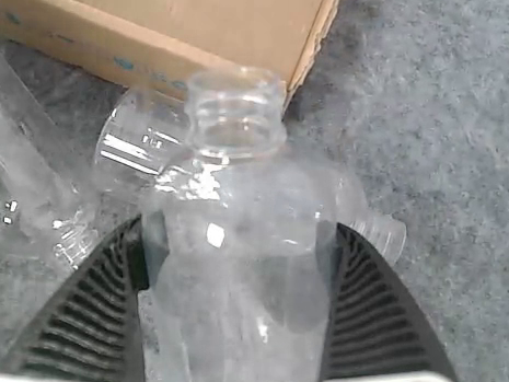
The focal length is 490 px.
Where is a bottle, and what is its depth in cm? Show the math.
Pixel: (240, 220)
Opposite edges: (145, 241), (334, 241)
Span in pixels = 334 − 145 = 189 px
Real span ≈ 4.6 cm
Depth = focal length × real span / span in pixels = 490 × 4.6 / 189 = 11.9 cm
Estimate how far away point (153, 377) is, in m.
0.17
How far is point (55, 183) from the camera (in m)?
0.20
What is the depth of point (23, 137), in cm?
20.3
